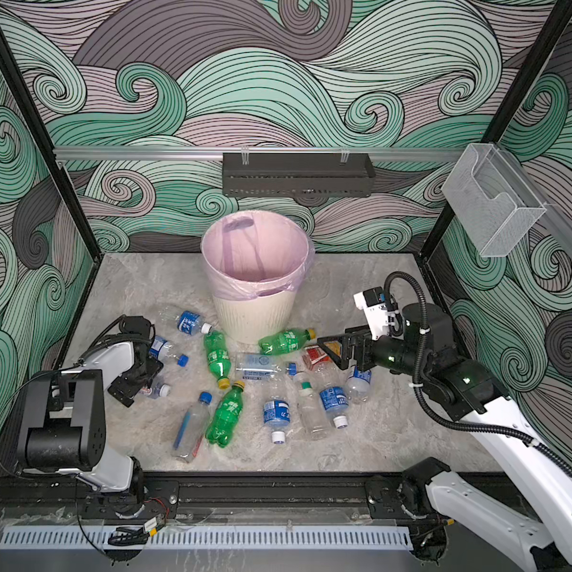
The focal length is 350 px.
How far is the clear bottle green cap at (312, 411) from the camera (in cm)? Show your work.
Endpoints: (304, 382), (319, 440)
Physical span ≈ 13.9 cm
Span in pixels = √((319 − 304)² + (440 − 382)²) = 60 px
Depth = focal length × physical span / span in pixels = 350 × 13.9 / 60 = 81.1 cm
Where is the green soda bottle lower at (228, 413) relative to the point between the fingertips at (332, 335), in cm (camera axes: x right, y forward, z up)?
-22.1, 10.1, -20.0
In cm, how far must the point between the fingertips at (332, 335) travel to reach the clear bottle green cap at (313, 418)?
27.9
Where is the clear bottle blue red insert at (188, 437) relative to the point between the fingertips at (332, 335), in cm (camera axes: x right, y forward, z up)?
-31.6, 12.0, -26.3
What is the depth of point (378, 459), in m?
0.807
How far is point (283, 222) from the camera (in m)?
0.917
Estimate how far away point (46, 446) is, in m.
0.444
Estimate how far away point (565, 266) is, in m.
0.739
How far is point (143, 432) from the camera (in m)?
0.846
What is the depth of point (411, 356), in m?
0.571
